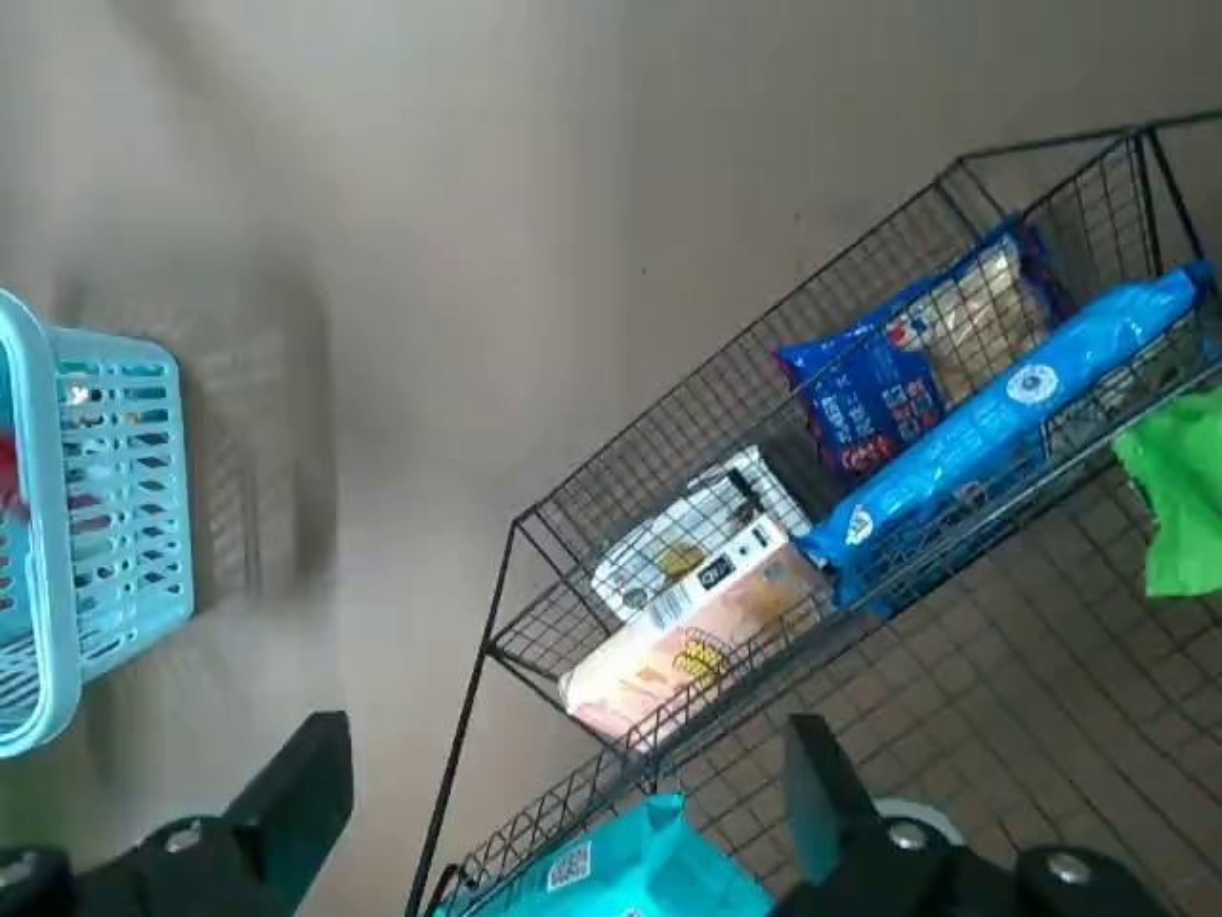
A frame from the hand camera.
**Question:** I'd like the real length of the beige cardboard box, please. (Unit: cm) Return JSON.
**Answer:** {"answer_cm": 15.2}

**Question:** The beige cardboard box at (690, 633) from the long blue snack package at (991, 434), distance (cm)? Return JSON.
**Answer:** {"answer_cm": 18.3}

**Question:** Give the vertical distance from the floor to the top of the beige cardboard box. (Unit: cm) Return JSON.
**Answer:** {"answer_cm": 20.7}

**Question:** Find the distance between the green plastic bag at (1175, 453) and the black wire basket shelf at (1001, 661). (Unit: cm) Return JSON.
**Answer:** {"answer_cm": 44.2}

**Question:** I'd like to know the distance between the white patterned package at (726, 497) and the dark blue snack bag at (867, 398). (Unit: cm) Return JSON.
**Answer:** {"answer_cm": 11.9}

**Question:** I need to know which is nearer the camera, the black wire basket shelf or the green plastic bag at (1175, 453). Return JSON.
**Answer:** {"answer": "green plastic bag"}

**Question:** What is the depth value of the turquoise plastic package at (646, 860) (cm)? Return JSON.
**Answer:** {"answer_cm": 22.5}

